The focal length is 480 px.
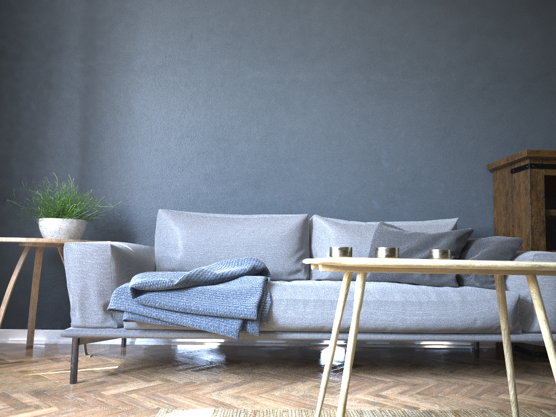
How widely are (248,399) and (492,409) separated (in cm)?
91

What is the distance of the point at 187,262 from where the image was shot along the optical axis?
2.58m

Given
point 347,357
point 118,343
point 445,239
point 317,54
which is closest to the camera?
point 347,357

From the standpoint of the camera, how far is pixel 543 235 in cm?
269

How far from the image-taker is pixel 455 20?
3.21 metres

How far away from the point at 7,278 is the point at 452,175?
9.33 feet

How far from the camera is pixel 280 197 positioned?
3.04 m

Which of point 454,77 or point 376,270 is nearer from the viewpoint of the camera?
point 376,270

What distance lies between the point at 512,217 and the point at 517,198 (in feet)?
0.39

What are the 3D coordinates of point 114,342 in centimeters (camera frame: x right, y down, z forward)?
(-98, 76, 289)

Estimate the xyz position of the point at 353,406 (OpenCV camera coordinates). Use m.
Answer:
(0.28, 0.70, 1.78)

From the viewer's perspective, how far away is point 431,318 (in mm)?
2066

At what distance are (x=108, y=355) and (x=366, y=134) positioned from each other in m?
2.03

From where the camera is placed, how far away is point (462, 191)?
312 centimetres

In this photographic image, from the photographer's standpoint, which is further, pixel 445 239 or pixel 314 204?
pixel 314 204

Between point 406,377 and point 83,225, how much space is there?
1803 mm

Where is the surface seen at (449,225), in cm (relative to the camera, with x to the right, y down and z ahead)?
(98, 5, 276)

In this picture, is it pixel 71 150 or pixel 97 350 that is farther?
pixel 71 150

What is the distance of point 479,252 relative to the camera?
2.36 meters

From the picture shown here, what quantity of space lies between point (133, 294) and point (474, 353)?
2006mm

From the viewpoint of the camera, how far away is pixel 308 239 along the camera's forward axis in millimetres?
2774

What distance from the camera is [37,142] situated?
9.78 feet

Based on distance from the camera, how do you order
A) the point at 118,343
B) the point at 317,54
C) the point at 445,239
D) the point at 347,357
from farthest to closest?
the point at 317,54
the point at 118,343
the point at 445,239
the point at 347,357
